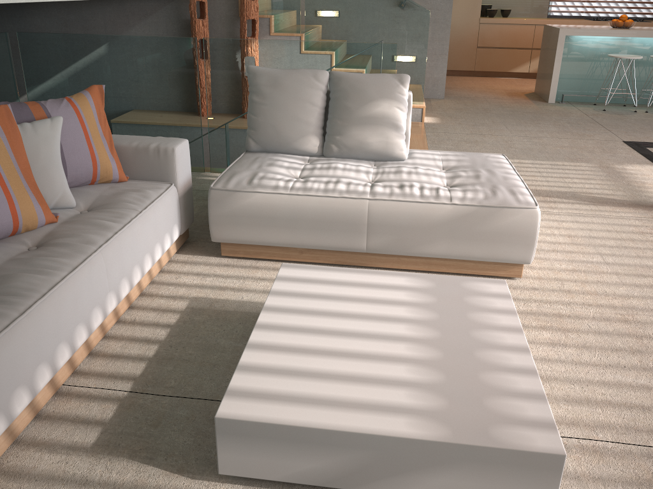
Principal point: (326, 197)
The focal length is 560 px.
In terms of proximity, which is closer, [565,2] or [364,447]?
[364,447]

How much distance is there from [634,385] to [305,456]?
1.27 meters

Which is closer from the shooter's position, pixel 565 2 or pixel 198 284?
pixel 198 284

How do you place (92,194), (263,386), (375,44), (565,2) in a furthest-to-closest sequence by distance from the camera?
(565,2), (375,44), (92,194), (263,386)

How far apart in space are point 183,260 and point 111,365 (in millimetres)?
850

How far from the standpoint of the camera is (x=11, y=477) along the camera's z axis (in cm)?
160

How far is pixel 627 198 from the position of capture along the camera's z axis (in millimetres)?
3844

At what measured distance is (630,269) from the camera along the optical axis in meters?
2.87

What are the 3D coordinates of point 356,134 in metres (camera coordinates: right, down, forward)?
(0.17, -0.36, 3.19)

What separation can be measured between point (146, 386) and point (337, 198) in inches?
46.4

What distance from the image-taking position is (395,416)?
1509mm

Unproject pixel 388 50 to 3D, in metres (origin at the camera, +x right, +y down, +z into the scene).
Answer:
(0.41, -0.98, 3.75)

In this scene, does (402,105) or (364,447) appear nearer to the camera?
(364,447)

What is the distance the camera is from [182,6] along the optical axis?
5824 mm

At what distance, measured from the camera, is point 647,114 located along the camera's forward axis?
6484 mm

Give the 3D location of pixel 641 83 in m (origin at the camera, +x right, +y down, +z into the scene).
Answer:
(3.92, -1.41, 7.00)

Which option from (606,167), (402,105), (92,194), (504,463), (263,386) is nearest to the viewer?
(504,463)

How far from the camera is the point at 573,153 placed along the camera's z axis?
4.89 metres

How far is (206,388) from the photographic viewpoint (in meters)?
1.97

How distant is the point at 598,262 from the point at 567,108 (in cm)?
432

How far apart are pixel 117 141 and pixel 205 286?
87cm

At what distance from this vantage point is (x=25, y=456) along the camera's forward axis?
65.9 inches

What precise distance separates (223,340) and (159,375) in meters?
0.29
